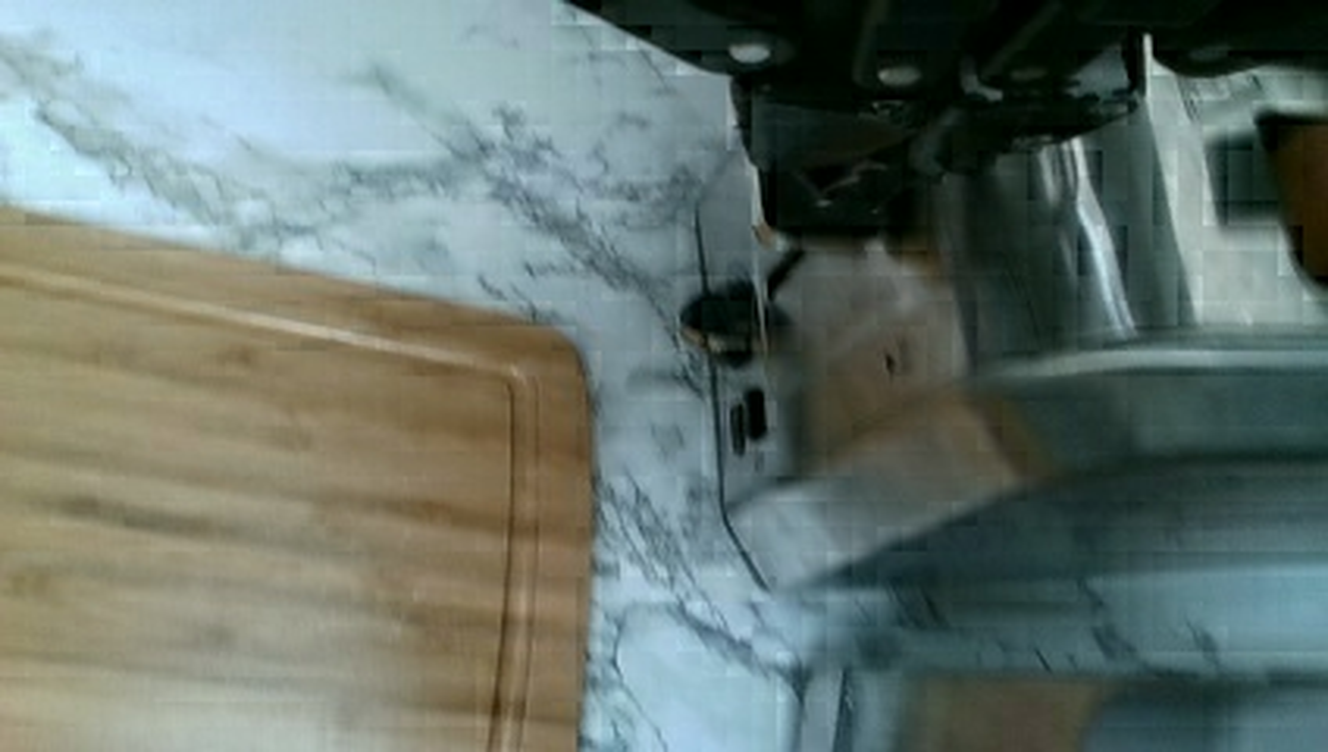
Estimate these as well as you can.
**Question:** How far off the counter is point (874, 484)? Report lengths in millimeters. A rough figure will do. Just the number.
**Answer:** 116

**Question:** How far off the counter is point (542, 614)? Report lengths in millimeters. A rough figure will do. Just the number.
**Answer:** 18

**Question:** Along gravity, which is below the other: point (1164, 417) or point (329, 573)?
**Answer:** point (329, 573)

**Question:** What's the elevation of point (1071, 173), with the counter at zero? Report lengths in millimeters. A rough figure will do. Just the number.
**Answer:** 186

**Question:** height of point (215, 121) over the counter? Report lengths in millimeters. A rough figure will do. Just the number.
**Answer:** 0

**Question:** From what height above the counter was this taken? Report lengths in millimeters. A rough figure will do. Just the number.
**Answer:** 323

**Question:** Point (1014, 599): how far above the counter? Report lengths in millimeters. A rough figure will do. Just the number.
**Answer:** 0

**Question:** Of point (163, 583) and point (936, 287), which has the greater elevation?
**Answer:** point (936, 287)

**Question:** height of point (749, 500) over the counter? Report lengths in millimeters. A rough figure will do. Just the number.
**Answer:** 49

